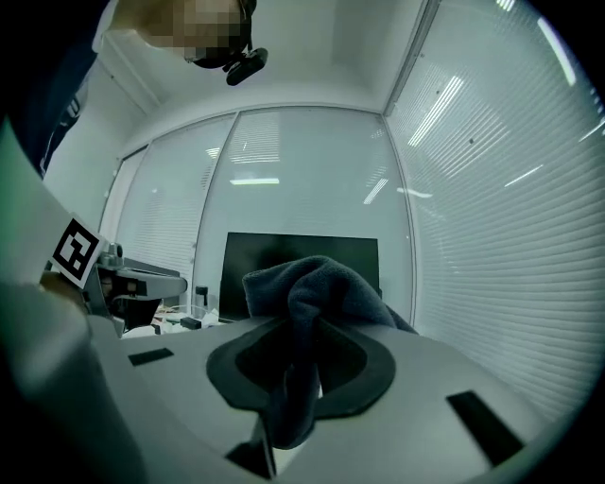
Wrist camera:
cloth in frame: Yes.
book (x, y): Book not visible.
